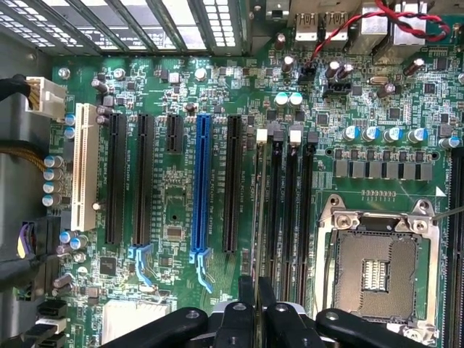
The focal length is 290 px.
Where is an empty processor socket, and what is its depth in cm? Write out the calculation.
Location: (377, 268)
Endpoints: (335, 273), (413, 279)
Size in pixels = √((413 - 335)² + (279 - 273)²) = 78 px
True size ≈ 4.9 cm
Distance = focal length · true size / size in pixels = 290 · 4.9 / 78 = 18.2 cm
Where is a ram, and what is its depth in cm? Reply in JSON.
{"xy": [257, 217], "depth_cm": 19.2}
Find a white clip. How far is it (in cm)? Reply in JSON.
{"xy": [262, 134], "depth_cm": 17.5}
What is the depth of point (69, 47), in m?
0.193
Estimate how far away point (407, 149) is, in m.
0.184
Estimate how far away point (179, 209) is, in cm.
19.9
